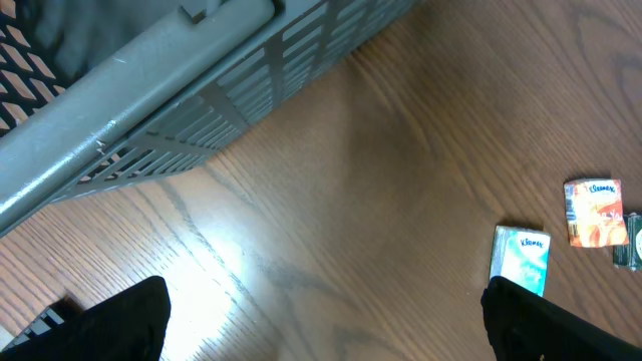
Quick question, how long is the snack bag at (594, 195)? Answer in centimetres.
7.4 centimetres

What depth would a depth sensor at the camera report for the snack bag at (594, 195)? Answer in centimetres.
35.4 centimetres

